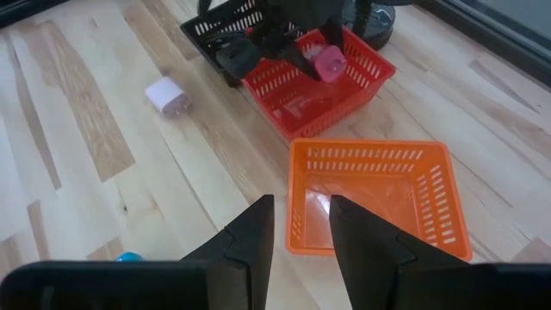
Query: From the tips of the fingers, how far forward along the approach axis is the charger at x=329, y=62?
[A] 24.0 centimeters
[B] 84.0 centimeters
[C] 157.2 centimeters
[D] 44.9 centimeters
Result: A
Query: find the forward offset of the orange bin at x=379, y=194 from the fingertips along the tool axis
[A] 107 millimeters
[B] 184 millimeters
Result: B
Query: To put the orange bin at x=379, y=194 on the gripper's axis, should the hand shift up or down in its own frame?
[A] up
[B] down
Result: B
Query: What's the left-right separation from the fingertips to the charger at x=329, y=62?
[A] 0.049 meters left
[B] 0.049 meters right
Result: B
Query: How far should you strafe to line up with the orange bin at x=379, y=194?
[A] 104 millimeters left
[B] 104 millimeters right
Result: B
